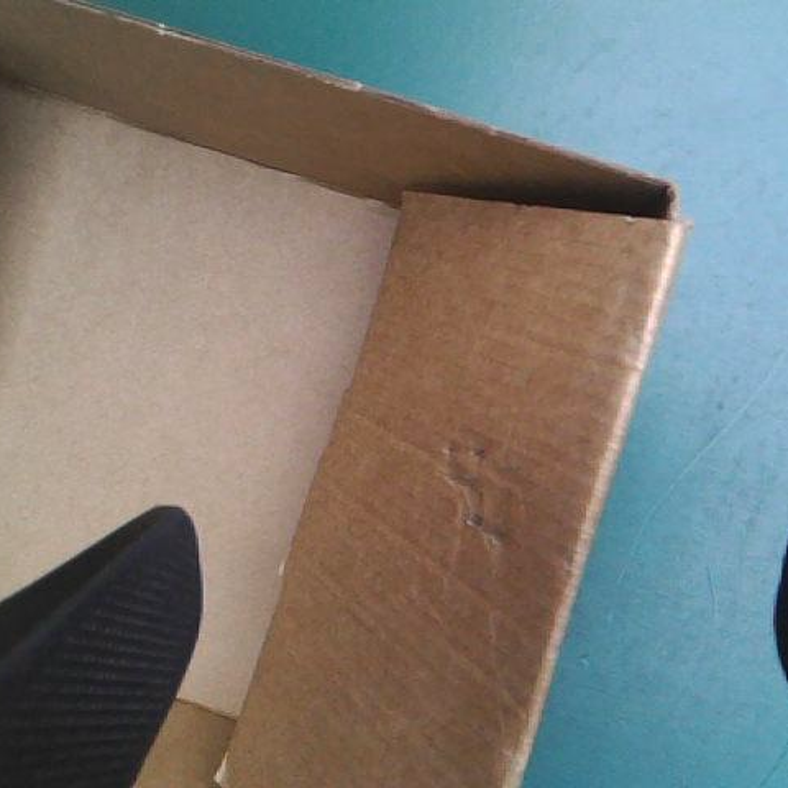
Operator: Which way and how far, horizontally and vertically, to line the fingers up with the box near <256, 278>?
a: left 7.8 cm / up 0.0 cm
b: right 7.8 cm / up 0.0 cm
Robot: a: left 7.8 cm / up 0.0 cm
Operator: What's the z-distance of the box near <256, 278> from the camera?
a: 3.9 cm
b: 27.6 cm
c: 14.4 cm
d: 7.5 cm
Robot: b: 27.6 cm
